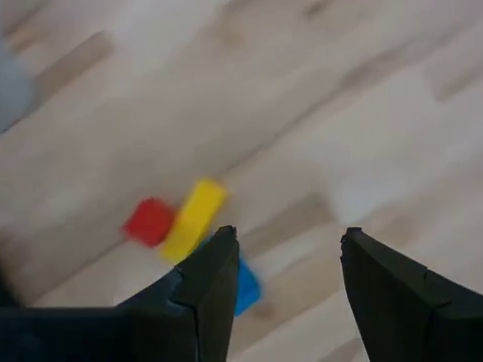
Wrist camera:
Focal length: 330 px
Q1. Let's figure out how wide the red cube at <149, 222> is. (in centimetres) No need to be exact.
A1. About 3 centimetres.

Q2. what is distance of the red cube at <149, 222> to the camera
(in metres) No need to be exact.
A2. About 0.26 metres.

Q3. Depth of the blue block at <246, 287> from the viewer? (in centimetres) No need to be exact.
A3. I'd estimate 27 centimetres.

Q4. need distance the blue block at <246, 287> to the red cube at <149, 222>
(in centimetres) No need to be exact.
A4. 9 centimetres

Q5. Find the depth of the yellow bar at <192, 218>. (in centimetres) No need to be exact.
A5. Somewhere near 27 centimetres.

